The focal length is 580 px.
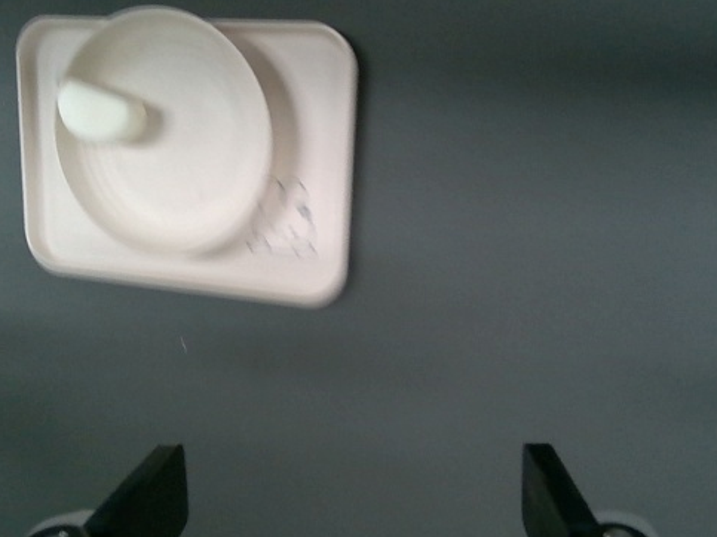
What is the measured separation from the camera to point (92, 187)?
509 mm

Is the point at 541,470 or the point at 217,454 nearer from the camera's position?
the point at 541,470

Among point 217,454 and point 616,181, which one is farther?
point 217,454

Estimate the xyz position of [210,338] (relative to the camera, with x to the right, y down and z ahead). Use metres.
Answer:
(-0.134, 0.064, 0.527)

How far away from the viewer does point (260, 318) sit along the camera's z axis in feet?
1.677

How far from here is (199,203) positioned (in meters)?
0.496

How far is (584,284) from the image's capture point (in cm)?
43.7

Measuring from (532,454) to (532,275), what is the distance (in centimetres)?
32.2

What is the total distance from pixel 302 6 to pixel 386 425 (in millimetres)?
353

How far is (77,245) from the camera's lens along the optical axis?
21.25 inches

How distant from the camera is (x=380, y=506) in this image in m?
0.515

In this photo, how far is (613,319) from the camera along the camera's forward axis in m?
0.437

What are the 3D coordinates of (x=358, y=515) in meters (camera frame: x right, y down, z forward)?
(0.000, 0.224, 0.522)

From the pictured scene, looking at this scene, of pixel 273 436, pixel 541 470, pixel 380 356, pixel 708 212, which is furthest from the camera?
pixel 273 436

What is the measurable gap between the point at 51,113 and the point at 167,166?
0.416 feet

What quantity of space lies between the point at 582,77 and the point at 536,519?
363 mm

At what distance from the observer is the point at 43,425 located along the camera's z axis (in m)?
0.590

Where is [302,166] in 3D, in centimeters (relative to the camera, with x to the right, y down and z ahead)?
(-4.6, -8.3, 47.0)

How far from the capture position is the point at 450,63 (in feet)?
1.418

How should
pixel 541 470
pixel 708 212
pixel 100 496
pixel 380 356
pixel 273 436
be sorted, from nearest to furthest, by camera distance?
pixel 541 470 < pixel 708 212 < pixel 380 356 < pixel 273 436 < pixel 100 496

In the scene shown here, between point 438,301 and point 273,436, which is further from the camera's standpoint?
point 273,436

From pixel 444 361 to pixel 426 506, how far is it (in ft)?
0.446

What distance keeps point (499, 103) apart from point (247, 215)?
224 mm
